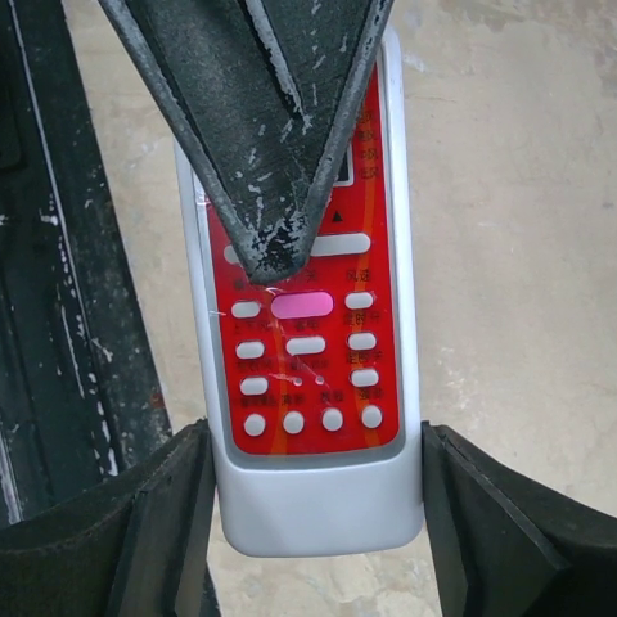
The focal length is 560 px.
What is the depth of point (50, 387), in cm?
35.5
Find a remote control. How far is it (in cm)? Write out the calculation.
Location: (307, 339)
Opposite edges: (195, 302), (413, 290)
Span in pixels = √((413 − 195)² + (302 − 290)²) = 218 px
True span ≈ 5.1 cm
Depth = focal length × true span ÷ span in pixels = 560 × 5.1 ÷ 218 = 13.1 cm
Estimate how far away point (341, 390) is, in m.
0.134
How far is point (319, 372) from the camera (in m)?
0.133
